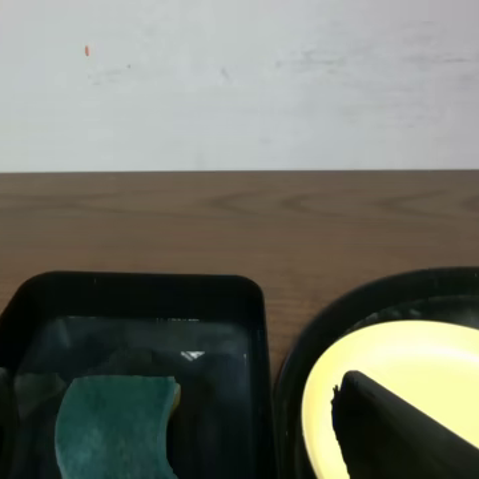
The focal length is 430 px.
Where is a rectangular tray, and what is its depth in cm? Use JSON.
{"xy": [133, 296], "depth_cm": 35.0}
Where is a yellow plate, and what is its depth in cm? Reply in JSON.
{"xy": [439, 386], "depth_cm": 28.1}
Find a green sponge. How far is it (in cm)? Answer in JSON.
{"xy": [116, 425], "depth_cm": 24.2}
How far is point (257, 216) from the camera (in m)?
0.50
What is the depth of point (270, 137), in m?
0.58
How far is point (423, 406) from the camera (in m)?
0.27
